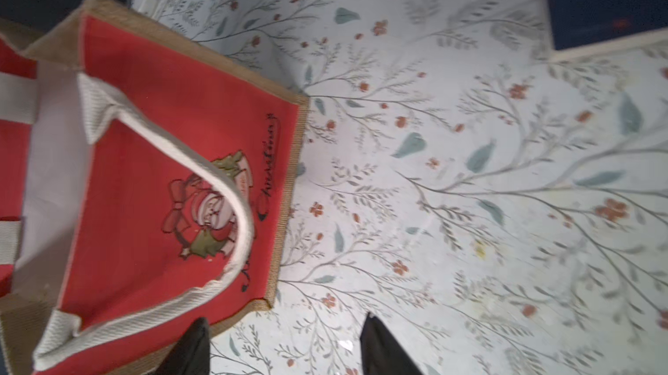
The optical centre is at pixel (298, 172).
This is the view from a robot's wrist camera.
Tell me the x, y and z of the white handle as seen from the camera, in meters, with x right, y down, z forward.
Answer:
-0.104, -0.034, 0.166
